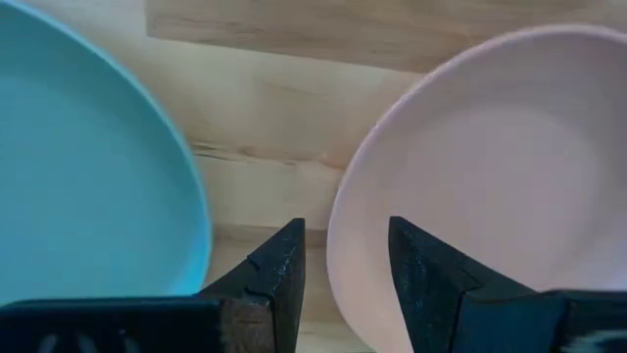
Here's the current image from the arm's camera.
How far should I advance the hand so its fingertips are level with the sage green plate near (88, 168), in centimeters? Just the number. 4
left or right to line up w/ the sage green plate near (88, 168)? left
